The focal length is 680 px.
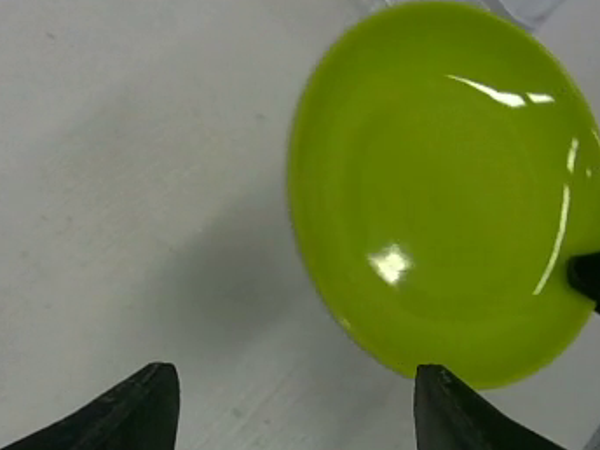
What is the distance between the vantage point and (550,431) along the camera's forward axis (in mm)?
472

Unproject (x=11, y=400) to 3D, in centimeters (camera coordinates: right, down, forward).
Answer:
(-15.2, 9.2, 35.5)

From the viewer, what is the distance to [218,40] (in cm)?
44.0

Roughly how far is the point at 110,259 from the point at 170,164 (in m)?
0.067

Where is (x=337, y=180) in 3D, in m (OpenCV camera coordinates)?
(0.014, -0.016, 0.251)

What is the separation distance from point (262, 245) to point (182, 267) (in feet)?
0.171

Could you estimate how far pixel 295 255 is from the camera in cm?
42.9

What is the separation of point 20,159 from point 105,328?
0.103 metres

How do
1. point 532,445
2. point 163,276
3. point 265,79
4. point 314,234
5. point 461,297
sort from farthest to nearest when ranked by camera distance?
point 265,79 → point 163,276 → point 461,297 → point 314,234 → point 532,445

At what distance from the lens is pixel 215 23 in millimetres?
441

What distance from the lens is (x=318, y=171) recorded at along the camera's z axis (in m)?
0.245

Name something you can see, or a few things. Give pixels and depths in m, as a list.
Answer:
- plate (447, 190): 0.271 m

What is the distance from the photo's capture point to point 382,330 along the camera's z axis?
9.56 inches

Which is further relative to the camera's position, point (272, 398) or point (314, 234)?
point (272, 398)

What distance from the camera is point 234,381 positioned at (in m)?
0.399

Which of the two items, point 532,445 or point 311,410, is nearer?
point 532,445

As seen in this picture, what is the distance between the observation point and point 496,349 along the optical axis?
260 millimetres

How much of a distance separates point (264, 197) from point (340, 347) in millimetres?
106
